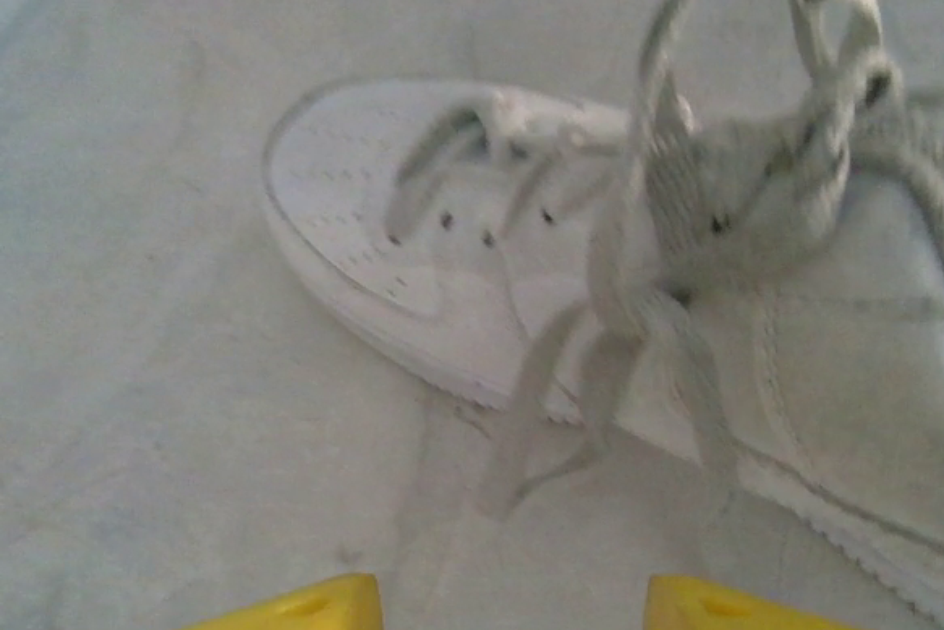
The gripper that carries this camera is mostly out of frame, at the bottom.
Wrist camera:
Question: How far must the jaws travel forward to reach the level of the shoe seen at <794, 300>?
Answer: 16 mm

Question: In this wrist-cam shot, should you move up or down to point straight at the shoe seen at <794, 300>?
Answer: Up

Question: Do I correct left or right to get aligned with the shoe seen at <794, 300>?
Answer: Right

